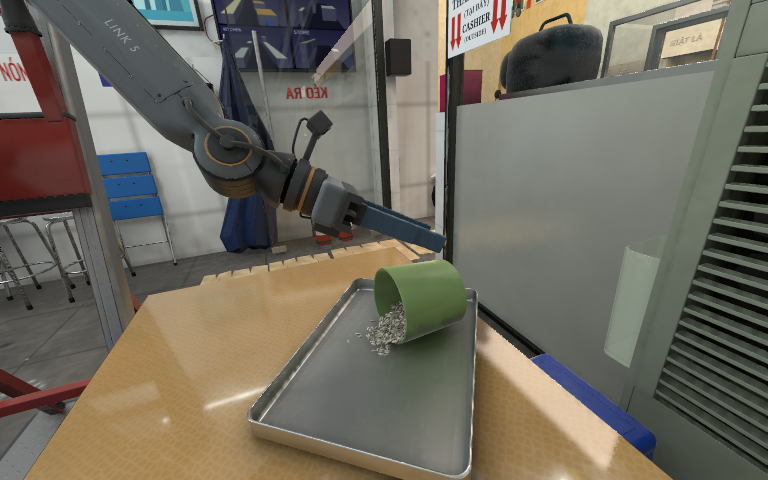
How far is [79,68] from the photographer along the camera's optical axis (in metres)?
2.145

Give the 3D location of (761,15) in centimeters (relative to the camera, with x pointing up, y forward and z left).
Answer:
(32.9, 44.6, -55.3)

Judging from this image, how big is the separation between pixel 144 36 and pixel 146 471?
1.459 ft

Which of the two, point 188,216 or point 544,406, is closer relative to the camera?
point 544,406

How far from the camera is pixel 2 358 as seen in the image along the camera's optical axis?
5.183ft

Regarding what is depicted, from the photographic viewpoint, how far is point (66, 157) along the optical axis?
0.659m

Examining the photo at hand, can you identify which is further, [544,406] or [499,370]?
[499,370]

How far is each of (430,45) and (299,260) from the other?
2.417m

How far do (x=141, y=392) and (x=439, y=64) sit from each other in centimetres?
1682.0

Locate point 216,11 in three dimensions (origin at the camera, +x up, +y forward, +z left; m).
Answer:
(1.669, 2.222, 1.223)

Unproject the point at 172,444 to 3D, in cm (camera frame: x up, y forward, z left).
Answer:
(-21.4, 31.9, 22.2)

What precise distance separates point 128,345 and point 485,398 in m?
0.534

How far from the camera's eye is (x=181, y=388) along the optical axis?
390 millimetres

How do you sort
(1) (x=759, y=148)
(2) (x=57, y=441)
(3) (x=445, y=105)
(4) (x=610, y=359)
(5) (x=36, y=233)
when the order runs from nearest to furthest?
1. (2) (x=57, y=441)
2. (1) (x=759, y=148)
3. (4) (x=610, y=359)
4. (3) (x=445, y=105)
5. (5) (x=36, y=233)

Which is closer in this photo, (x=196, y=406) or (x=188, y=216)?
(x=196, y=406)

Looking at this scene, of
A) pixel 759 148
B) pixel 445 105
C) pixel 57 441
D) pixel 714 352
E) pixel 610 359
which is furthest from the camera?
pixel 445 105

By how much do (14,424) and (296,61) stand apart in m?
2.656

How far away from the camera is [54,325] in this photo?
6.045ft

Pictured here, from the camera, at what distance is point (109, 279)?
0.717m

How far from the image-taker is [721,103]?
496 mm

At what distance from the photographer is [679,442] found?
2.118 ft

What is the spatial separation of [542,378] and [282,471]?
0.307 metres

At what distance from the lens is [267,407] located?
349mm
